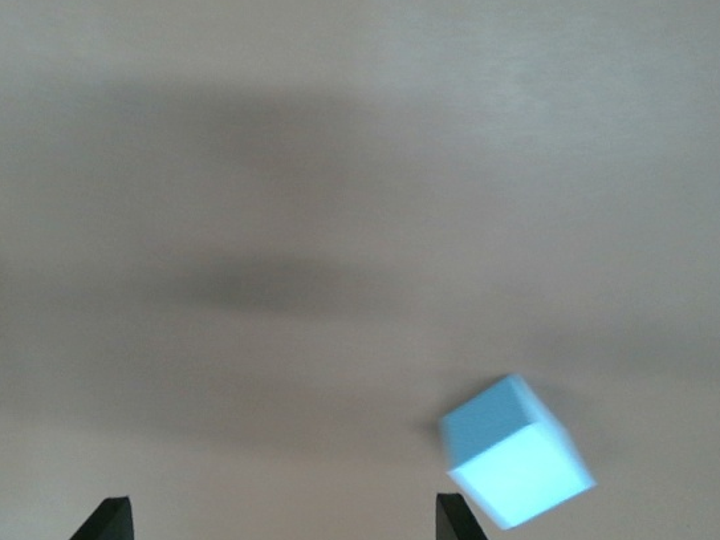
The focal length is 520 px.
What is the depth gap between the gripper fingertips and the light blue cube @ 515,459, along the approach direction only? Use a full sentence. Along where the gripper points, the separation between its tips and the light blue cube @ 515,459 is 5.3 inches.
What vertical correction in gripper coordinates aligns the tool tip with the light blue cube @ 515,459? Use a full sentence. The gripper's vertical error to the light blue cube @ 515,459, expressed in its own frame, is 1.6 inches down.
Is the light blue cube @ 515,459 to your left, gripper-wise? no
